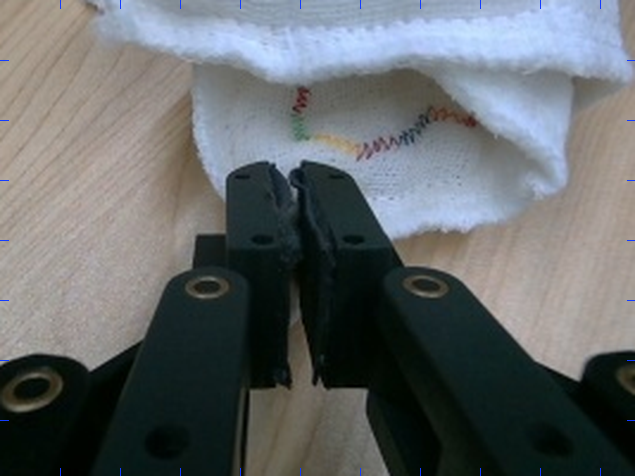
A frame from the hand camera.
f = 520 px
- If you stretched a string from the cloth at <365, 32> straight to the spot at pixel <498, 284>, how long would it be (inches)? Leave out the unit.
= 2.6
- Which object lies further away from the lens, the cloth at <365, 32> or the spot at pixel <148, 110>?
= spot at pixel <148, 110>
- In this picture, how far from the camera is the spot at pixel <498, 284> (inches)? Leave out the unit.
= 4.8
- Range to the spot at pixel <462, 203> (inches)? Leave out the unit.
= 4.8
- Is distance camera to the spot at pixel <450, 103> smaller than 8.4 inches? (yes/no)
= Yes
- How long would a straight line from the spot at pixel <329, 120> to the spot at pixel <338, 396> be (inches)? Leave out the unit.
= 2.2
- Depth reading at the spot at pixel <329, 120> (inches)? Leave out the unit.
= 4.2
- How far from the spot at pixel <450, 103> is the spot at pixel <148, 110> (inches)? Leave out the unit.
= 3.0
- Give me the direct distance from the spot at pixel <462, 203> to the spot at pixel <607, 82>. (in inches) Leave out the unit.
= 1.4
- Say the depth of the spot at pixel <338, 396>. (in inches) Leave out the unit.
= 4.3
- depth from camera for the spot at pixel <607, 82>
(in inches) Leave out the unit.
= 3.9
